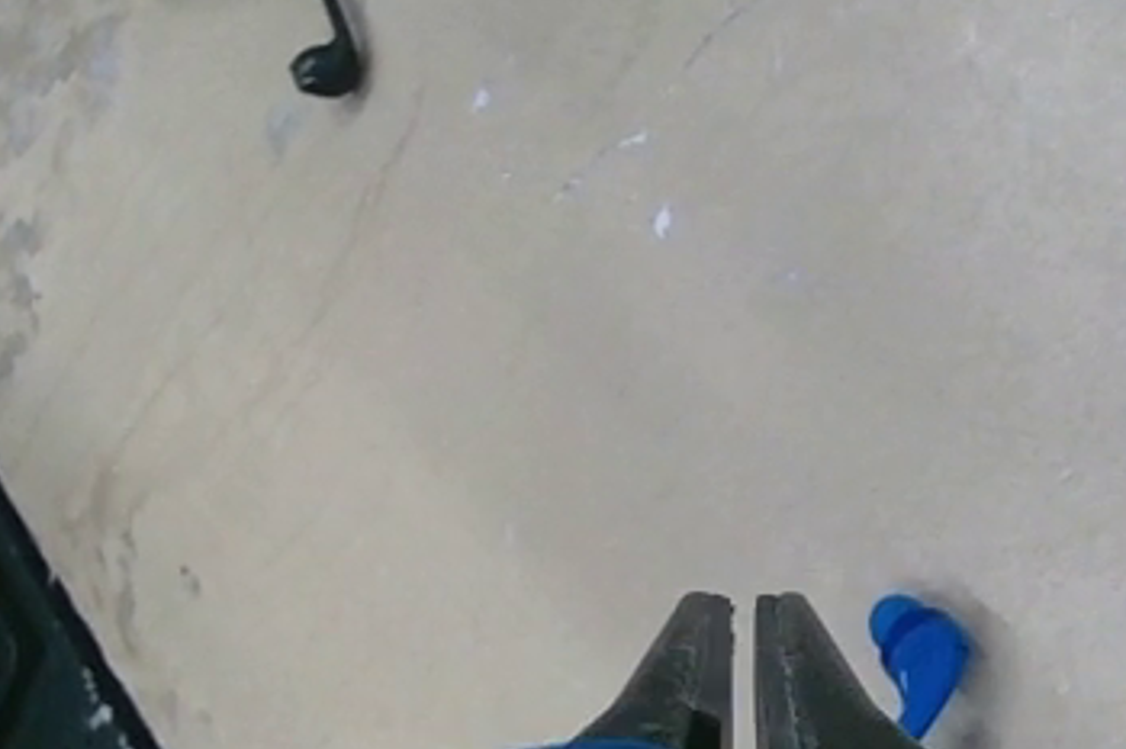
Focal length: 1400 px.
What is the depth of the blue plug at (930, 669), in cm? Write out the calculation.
Actual size ≈ 2.2 cm
Edge pixels: (907, 596), (944, 709)
Size in pixels = √((944 - 907)² + (709 - 596)²) = 119 px
Depth = focal length × actual size / size in pixels = 1400 × 2.2 / 119 = 25.9 cm
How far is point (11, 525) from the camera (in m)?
0.493
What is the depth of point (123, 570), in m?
0.445
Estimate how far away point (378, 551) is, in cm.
36.9
